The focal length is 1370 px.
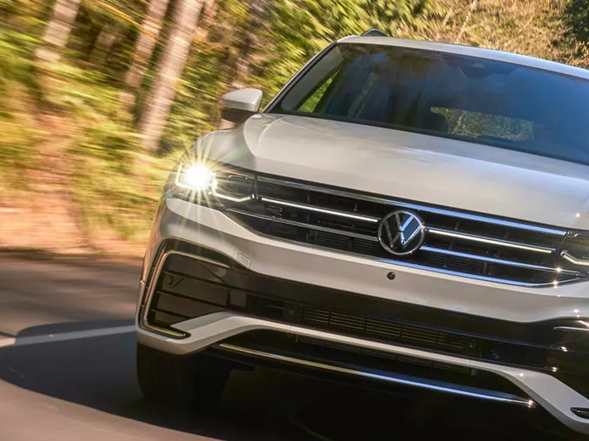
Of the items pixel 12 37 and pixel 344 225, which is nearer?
pixel 344 225

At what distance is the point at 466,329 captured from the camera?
5097mm

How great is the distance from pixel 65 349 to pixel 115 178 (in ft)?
30.3

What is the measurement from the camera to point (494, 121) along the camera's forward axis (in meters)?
6.67

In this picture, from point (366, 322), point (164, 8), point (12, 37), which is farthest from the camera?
point (164, 8)

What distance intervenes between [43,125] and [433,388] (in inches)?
443

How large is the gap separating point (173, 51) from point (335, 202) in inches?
550

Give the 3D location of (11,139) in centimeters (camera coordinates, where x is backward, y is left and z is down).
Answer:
(-1468, 295, -86)

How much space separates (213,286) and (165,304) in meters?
0.26

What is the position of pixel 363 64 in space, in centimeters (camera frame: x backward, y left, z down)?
(-719, -36, -82)

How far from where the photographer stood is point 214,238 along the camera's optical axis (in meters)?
5.39

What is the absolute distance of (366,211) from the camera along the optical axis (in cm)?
527

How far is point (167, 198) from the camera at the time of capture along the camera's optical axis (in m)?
5.74

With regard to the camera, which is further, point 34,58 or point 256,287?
point 34,58

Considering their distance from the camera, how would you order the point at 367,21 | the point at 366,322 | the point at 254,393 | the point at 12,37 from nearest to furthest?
1. the point at 366,322
2. the point at 254,393
3. the point at 12,37
4. the point at 367,21

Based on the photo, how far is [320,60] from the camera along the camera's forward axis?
7.31 m

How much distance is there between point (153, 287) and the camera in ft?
18.3

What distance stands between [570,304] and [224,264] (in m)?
1.34

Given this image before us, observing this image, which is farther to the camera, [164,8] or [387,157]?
[164,8]

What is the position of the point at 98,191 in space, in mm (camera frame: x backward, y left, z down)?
(-16212, 2268, -334)

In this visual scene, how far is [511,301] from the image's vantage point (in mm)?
5104

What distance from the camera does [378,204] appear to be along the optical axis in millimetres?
5265

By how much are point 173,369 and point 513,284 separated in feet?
5.31
